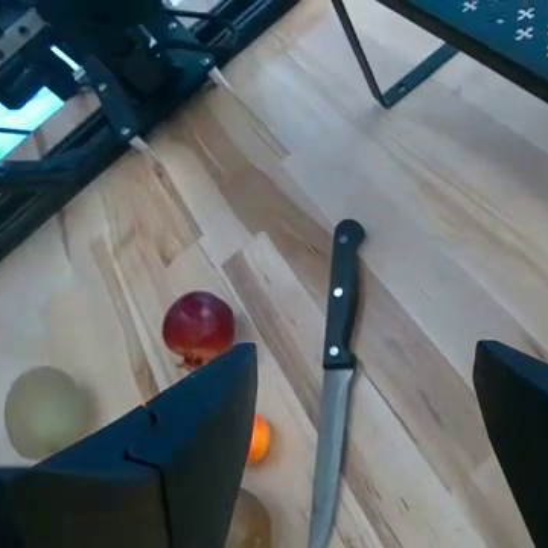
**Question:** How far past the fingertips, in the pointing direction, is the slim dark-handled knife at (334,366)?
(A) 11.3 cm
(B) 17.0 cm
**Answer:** B

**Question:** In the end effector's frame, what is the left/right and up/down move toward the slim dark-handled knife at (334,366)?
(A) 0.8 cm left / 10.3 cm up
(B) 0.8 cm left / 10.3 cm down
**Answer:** B

